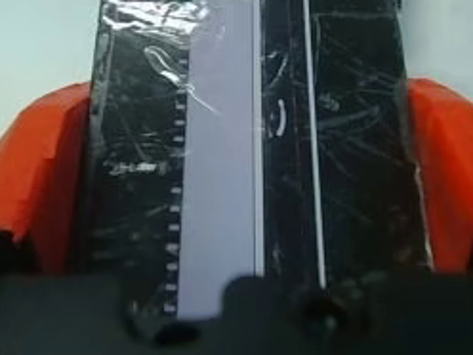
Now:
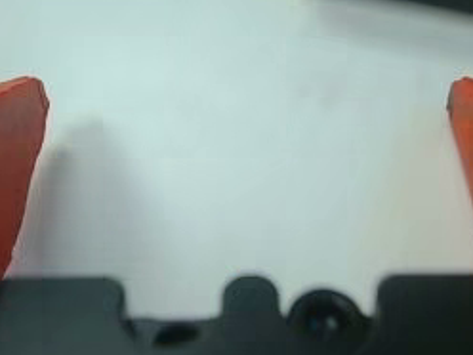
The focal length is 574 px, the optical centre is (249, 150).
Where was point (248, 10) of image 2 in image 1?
hidden
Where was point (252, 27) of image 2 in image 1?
hidden
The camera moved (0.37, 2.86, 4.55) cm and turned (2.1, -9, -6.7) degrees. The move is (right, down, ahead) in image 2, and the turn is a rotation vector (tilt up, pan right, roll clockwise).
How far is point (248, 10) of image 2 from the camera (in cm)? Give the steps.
Match in image 1: hidden, so can't triangulate
Depth ≈ 16.7 cm
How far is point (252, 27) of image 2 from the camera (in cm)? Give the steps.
Match in image 1: hidden, so can't triangulate
Depth ≈ 16.3 cm
